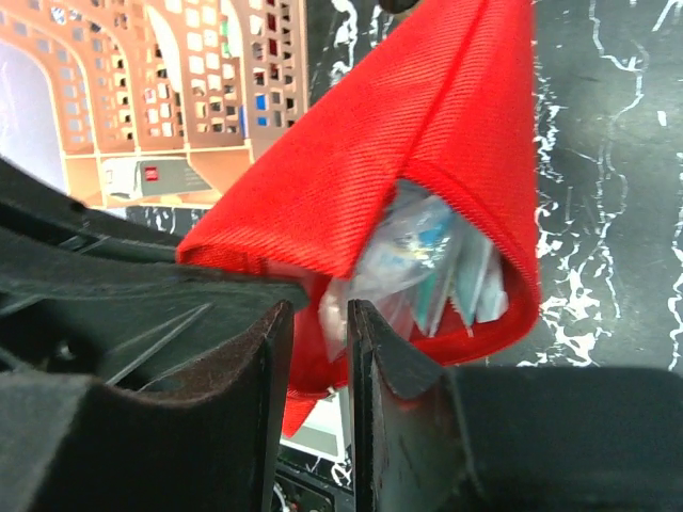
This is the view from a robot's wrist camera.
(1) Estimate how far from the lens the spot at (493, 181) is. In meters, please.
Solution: 0.120 m
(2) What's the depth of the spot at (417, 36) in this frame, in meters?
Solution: 0.128 m
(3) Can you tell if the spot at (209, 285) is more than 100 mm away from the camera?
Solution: yes
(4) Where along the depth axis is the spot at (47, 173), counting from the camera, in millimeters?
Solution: 564 mm
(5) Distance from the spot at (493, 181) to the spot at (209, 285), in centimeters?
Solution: 9.4 cm
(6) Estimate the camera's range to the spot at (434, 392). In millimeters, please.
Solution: 41 mm
